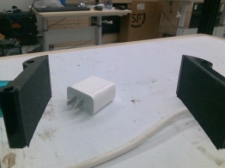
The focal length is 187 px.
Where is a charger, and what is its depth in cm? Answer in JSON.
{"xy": [91, 93], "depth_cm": 22.8}
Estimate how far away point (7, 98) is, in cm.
6.9
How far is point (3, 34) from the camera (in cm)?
248.1
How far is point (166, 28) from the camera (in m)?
2.779
